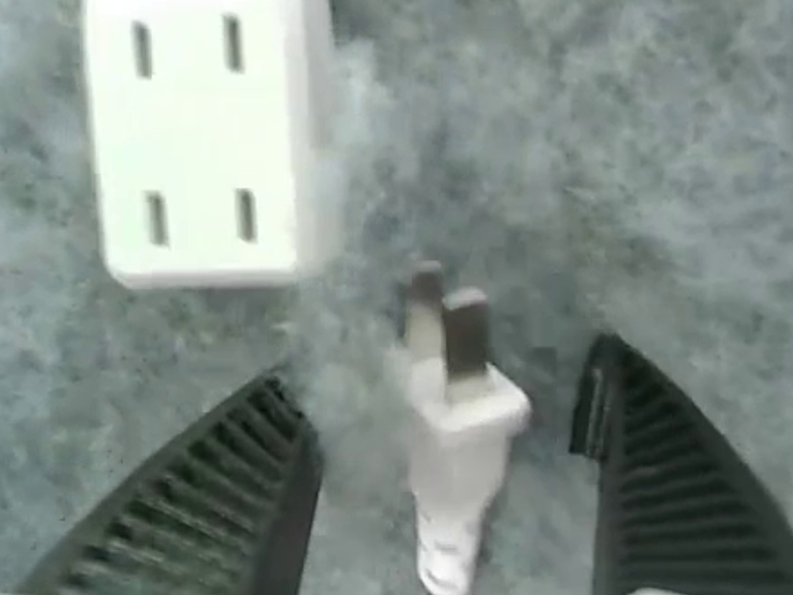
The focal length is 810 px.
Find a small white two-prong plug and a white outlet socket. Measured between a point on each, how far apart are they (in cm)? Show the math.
Small white two-prong plug: at (454, 434), depth ≈ 11.1 cm
White outlet socket: at (206, 71), depth ≈ 10.4 cm
Gap in the image plane ≈ 5.8 cm
Depth gap = 11.1 - 10.4 = 0.7 cm
Total distance = √(gap in the image plane² + depth gap²) = √(5.8² + 0.7²) = 5.8 cm
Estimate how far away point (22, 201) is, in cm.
13.0
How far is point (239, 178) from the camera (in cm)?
10.5
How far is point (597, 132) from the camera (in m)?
0.12
